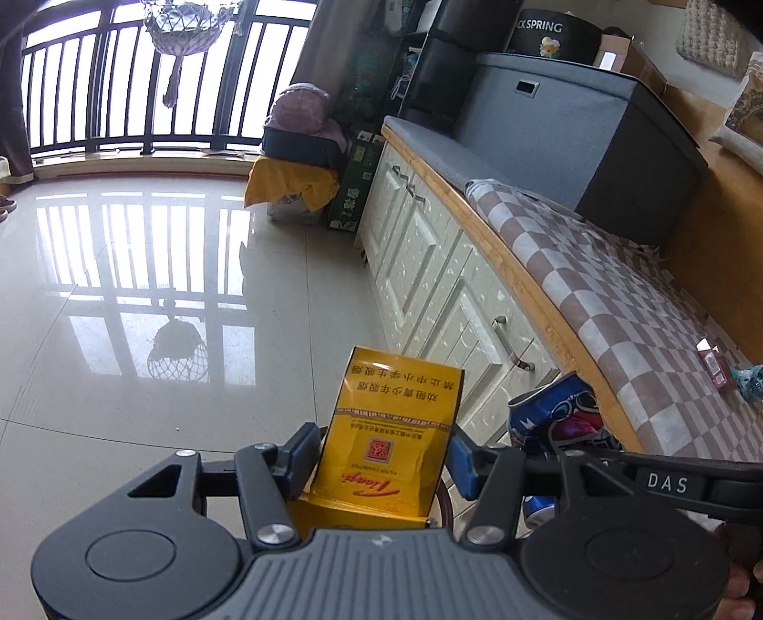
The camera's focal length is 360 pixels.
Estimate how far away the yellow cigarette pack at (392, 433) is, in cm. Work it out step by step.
True span ≈ 4.5 cm
Endpoints: (332, 418), (446, 448)
Apparent span = √((446 − 332)² + (448 − 418)²) = 118 px
Depth = focal length × true span ÷ apparent span = 360 × 4.5 ÷ 118 = 13.7 cm
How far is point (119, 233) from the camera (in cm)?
105.8
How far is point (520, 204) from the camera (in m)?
0.494
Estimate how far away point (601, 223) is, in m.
0.617
